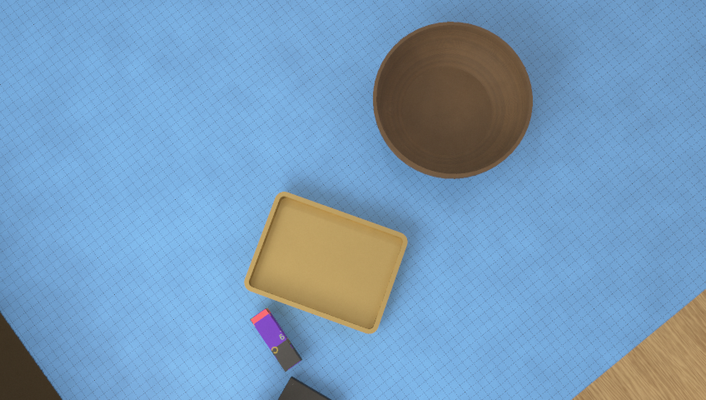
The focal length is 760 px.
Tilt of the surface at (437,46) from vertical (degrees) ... 41
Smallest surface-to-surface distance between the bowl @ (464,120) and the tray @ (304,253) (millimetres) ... 92
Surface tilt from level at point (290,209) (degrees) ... 0
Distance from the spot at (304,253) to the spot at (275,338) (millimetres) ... 129
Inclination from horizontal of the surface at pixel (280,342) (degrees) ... 0
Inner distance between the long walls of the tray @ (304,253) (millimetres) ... 139
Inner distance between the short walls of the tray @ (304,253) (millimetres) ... 190
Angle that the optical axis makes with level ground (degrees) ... 82
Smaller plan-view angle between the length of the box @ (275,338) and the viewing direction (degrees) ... 35
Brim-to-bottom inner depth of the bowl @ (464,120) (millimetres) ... 68
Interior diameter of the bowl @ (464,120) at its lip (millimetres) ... 218
